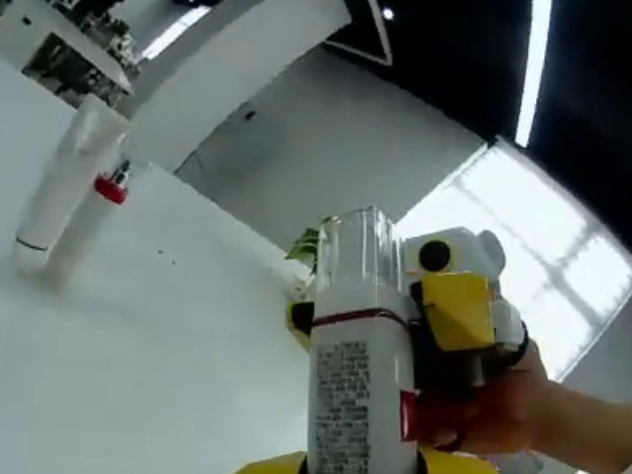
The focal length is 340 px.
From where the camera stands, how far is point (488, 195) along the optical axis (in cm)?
250.7

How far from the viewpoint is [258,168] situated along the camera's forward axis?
3.25 metres

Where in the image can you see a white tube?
(62,192)

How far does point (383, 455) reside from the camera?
8.0 cm

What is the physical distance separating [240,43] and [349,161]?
1403 millimetres

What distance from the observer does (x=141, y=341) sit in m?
0.35

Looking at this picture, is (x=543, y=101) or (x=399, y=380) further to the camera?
(x=543, y=101)

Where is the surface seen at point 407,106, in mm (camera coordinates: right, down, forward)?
(822, -1266, 3015)

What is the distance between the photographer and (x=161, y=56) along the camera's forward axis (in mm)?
2483

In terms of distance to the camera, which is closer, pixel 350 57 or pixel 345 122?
pixel 345 122

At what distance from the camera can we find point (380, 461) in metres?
0.08

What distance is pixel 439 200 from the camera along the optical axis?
2.63 m

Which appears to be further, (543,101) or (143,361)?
(543,101)

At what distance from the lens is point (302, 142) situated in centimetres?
320.1

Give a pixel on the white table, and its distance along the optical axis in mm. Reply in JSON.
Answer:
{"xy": [146, 374], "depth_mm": 315}

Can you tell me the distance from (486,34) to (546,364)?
8.188 ft

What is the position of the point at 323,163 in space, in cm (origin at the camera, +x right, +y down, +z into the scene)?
(5.6, -66.6, 304.6)

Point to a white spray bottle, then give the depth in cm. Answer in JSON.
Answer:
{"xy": [357, 406], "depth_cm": 8.8}

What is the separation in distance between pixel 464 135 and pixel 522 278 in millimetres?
1341

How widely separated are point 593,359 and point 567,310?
44.2 cm
